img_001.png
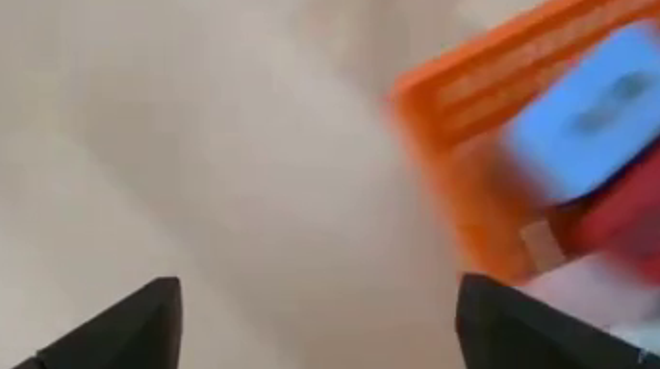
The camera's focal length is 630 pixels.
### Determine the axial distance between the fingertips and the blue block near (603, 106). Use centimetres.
6.8 centimetres.

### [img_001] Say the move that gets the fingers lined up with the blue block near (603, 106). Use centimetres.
7.8 centimetres to the right, 2.1 centimetres up.

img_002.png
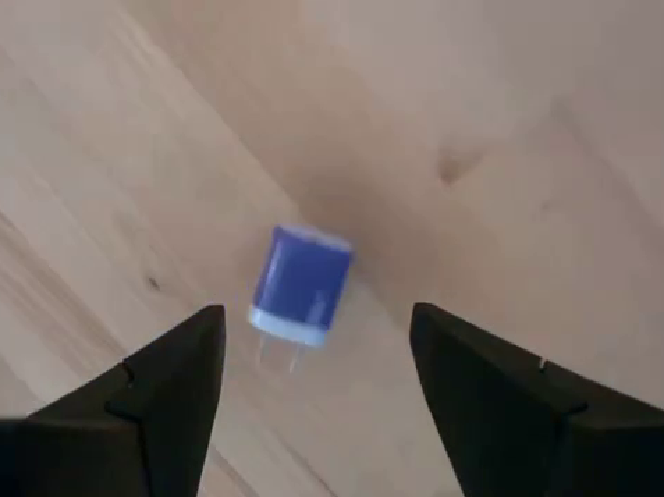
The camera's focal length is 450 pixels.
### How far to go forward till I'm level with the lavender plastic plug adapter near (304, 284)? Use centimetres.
3.7 centimetres.

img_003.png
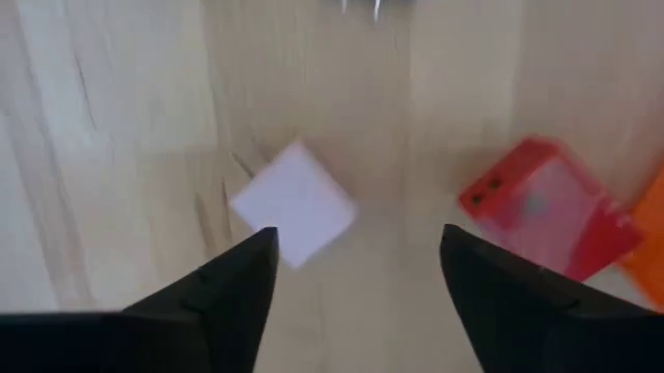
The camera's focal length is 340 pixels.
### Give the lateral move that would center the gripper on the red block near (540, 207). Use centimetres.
7.2 centimetres to the right.

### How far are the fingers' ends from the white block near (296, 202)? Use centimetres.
5.0 centimetres.

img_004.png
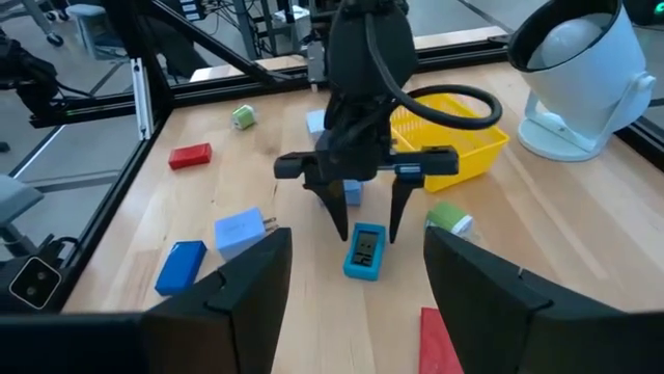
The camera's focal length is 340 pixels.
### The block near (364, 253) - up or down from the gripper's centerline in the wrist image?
Down.

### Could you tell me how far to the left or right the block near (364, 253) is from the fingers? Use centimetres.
2.4 centimetres to the right.

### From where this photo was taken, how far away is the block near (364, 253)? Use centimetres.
35.4 centimetres.

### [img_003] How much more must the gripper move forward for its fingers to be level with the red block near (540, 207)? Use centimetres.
2.6 centimetres.

